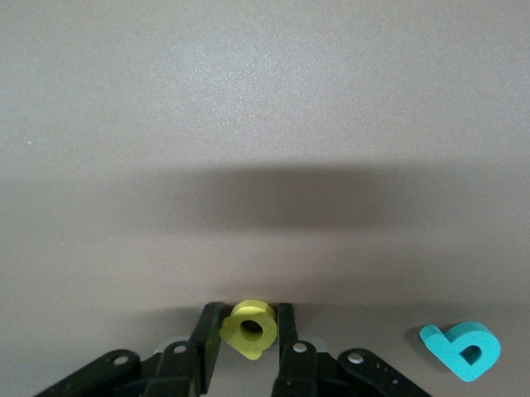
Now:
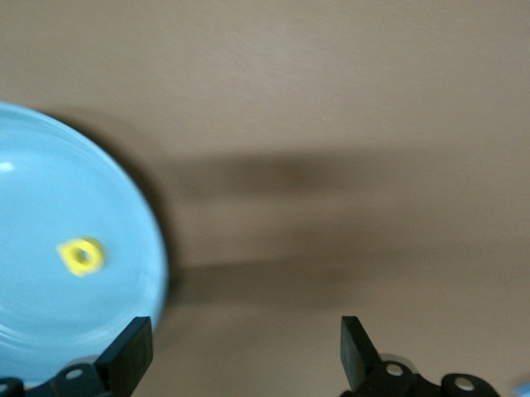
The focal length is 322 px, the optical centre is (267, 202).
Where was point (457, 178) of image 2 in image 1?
[217, 233]
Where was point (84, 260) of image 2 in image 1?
out of view
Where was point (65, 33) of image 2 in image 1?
out of view
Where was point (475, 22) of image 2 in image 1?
[213, 16]
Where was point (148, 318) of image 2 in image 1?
on the gripper
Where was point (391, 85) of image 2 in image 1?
[108, 100]
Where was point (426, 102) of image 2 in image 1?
[159, 124]
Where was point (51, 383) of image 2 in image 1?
on the gripper
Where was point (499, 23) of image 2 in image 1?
[247, 18]
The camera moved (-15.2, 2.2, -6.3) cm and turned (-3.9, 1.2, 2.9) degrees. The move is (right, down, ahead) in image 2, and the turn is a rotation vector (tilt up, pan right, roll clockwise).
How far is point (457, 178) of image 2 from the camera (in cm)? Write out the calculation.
Match in image 1: (217, 233)
Lens distortion: small
Corrected for the turn = (217, 233) rotated by (3.9, -1.2, -2.9) degrees = (211, 214)
Parallax in x = 211 − 457 = -246 px
Pixels from centre = 211 − 267 = -56 px
Depth = (focal length × move right − pixels from centre × move ahead) ÷ parallax = (322 × (-15.2) − (-56) × (-6.3)) ÷ (-246) = (-4894.4 − 352.8) ÷ (-246) = -5247.2 ÷ (-246) = 21.3 cm
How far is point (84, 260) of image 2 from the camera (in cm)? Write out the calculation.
Match in image 1: out of view, so can't triangulate
Estimated depth ≈ 22.1 cm
